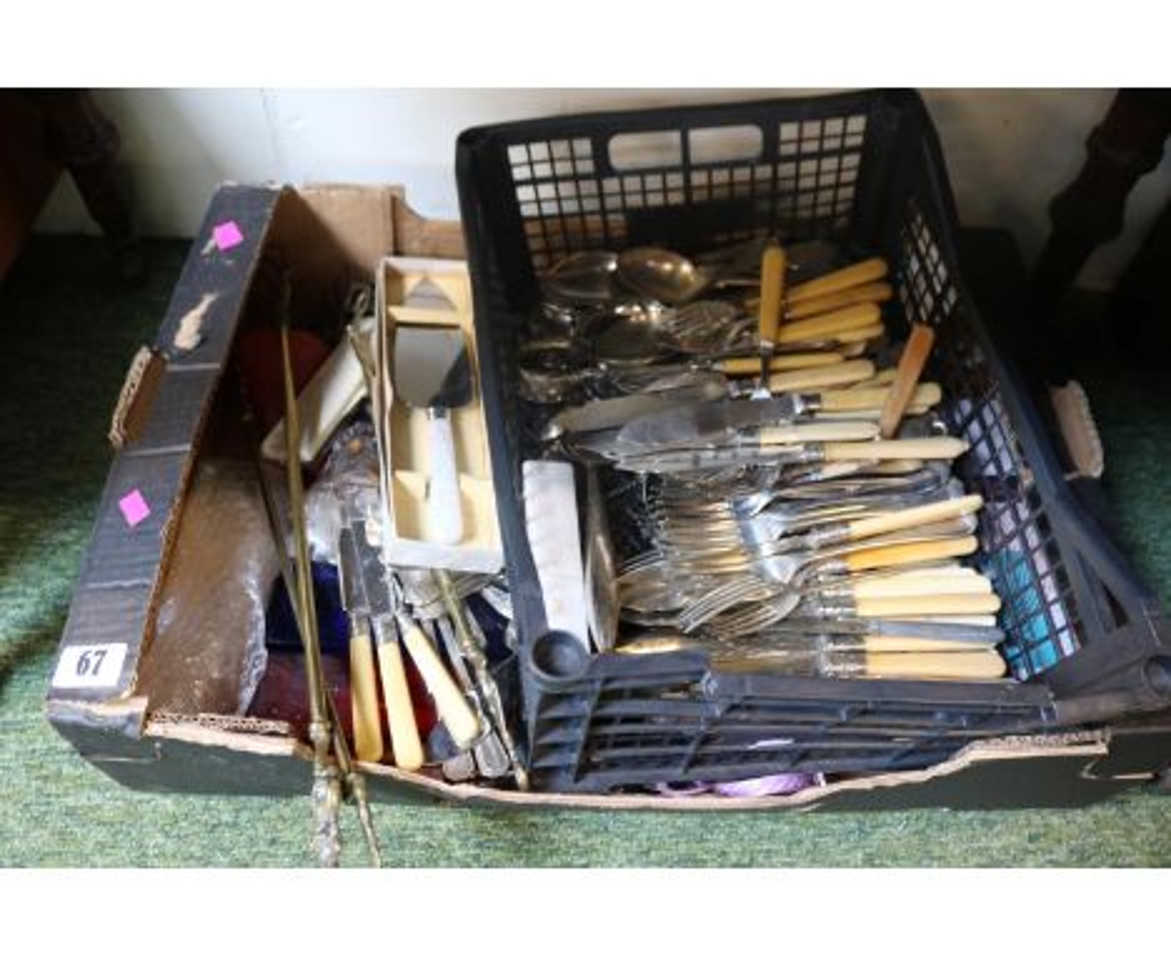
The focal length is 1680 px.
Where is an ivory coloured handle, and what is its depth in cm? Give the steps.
Pixel: (927, 604)
Endpoints: (856, 609), (999, 601)
Size in the image = √((999 - 856)² + (609 - 601)²) = 143 px
Real size ≈ 9.9 cm
Distance from the camera = focal length × real size / size in the image = 1680 × 9.9 / 143 = 116.3 cm
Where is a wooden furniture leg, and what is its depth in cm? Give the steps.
Pixel: (93, 168)
Endpoints: (58, 91), (141, 279)
Size in the image = √((141 - 58)² + (279 - 91)²) = 206 px
Real size ≈ 17.0 cm
Distance from the camera = focal length × real size / size in the image = 1680 × 17.0 / 206 = 138.6 cm
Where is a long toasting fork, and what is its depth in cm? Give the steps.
Pixel: (314, 666)
Endpoints: (288, 291), (339, 857)
Size in the image = √((339 - 288)² + (857 - 291)²) = 568 px
Real size ≈ 37.3 cm
Distance from the camera = focal length × real size / size in the image = 1680 × 37.3 / 568 = 110.3 cm
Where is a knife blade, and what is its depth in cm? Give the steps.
Pixel: (704, 424)
Endpoints: (616, 439), (804, 404)
Size in the image = √((804 - 616)² + (439 - 404)²) = 191 px
Real size ≈ 13.6 cm
Distance from the camera = focal length × real size / size in the image = 1680 × 13.6 / 191 = 119.6 cm
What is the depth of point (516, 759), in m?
1.145
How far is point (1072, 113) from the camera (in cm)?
137.8
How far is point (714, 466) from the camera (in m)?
1.200
